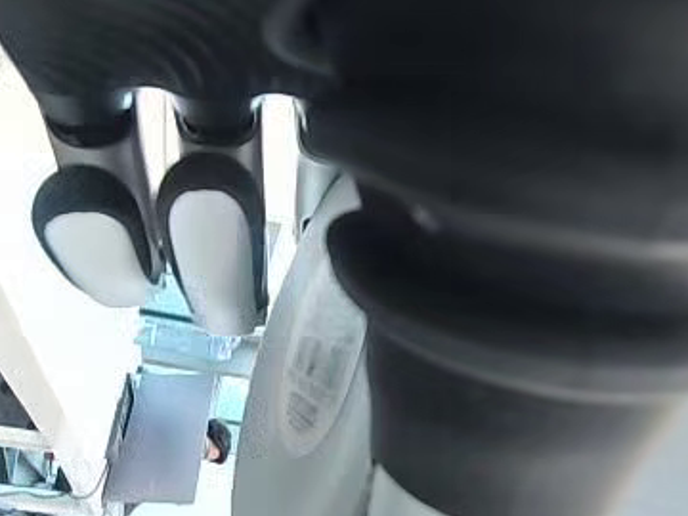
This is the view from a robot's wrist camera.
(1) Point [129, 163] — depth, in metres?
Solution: 0.105m or so.
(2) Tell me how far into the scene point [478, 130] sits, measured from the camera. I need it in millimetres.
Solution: Point [478, 130] sits about 56mm away.
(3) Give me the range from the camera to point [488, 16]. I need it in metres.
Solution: Point [488, 16] sits about 0.054m away.
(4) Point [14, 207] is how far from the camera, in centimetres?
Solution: About 45.4cm from the camera.
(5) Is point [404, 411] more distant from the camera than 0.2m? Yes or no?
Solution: no
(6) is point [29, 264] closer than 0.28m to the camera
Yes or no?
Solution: no
